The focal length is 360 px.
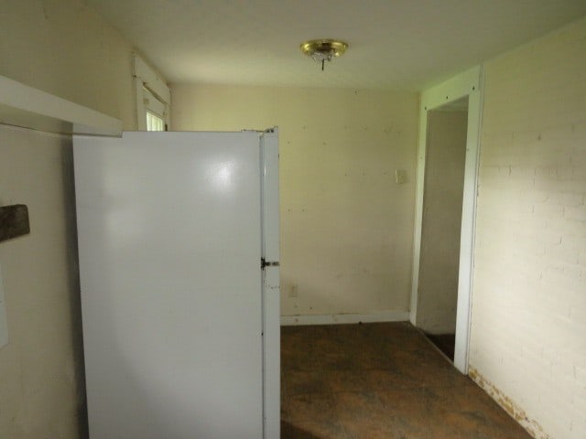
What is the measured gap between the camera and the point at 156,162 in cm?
129

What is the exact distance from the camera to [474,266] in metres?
2.51

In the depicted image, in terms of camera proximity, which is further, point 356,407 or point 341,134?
point 341,134

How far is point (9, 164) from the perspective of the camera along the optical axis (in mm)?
1059

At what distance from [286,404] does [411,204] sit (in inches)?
83.5

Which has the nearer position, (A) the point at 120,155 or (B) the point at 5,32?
(B) the point at 5,32

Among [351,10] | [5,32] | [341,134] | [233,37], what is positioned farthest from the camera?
[341,134]

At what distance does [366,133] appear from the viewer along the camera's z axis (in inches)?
130

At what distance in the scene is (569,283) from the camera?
5.75 ft

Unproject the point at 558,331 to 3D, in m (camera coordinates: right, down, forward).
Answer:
(1.35, 0.57, 1.82)

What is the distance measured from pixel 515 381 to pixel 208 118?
9.74 ft

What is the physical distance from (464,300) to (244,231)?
6.47ft

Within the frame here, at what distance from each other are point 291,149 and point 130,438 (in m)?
2.44

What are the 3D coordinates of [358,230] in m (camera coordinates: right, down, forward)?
(0.62, 0.10, 3.40)

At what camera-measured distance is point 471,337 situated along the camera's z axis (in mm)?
2561

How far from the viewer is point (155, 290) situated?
137 cm

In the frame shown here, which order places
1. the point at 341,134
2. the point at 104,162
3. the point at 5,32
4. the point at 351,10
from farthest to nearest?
the point at 341,134, the point at 351,10, the point at 104,162, the point at 5,32

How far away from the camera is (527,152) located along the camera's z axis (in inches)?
79.0

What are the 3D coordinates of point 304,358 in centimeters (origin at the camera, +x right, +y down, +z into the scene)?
(9, 111, 286)

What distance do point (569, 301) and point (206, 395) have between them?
1.76m

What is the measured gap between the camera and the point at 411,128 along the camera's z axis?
333 centimetres

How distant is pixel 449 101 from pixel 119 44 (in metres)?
2.35

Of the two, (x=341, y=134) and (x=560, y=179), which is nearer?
(x=560, y=179)
